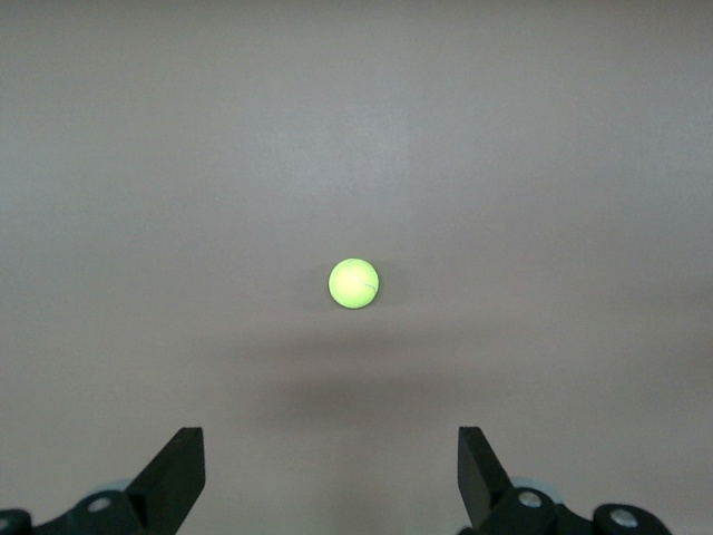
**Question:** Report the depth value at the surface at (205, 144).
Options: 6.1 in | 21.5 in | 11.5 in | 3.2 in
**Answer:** 21.5 in

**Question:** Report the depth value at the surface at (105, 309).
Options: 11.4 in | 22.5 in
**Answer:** 22.5 in

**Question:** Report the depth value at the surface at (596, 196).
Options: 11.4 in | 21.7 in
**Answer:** 21.7 in

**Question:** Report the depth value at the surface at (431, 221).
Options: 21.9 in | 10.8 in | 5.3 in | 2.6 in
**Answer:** 21.9 in

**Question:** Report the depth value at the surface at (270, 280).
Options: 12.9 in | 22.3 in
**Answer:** 22.3 in

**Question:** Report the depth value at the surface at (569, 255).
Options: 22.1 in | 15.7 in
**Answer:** 22.1 in

